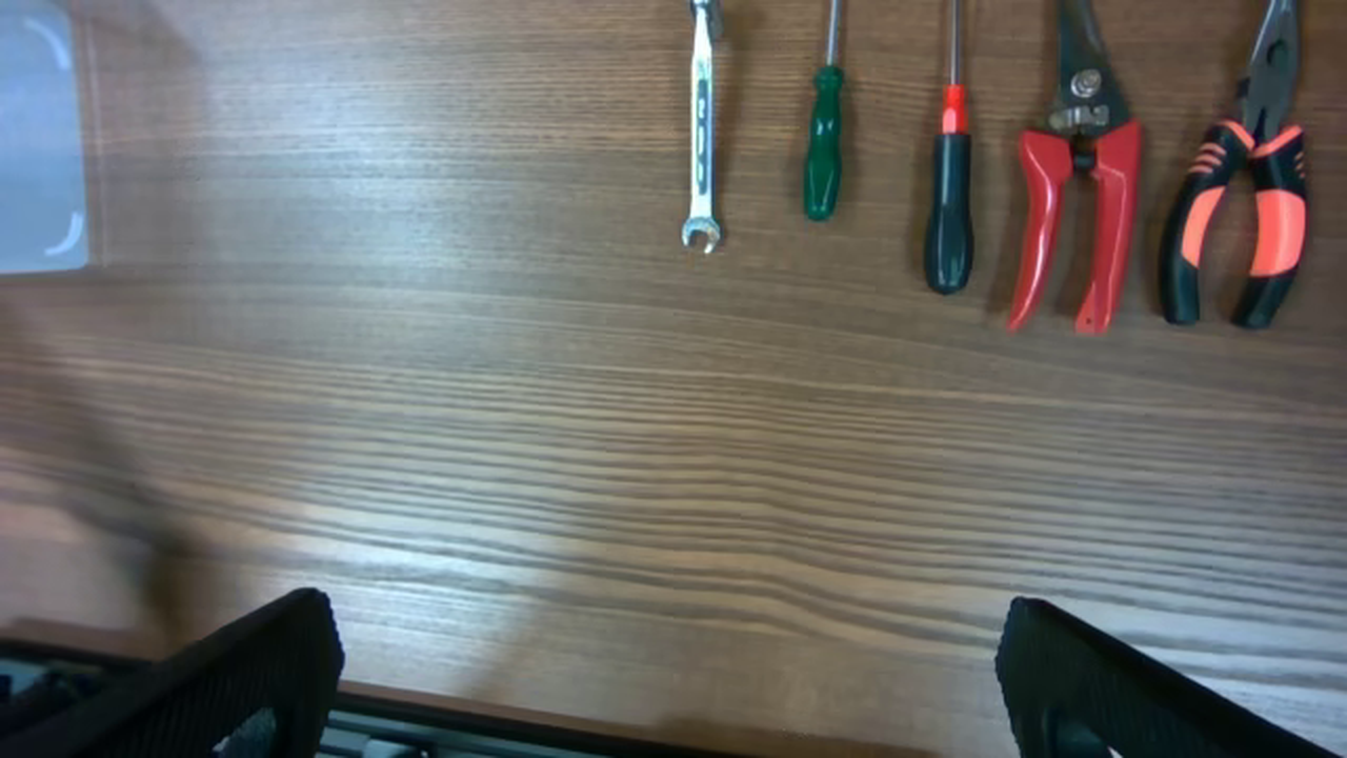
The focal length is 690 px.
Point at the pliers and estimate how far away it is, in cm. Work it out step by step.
Position in the image: (1091, 144)
Edge pixels: (1024, 163), (1137, 171)
Span in pixels = √((1137 − 1024)² + (171 − 163)²) = 113 px
Real span ≈ 4.9 cm
Distance from the camera = focal length × real span ÷ span in pixels = 690 × 4.9 ÷ 113 = 29.9 cm
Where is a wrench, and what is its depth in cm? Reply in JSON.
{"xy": [704, 102], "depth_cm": 34.1}
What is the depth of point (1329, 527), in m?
0.332
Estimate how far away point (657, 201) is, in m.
0.371
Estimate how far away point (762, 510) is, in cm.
38.4
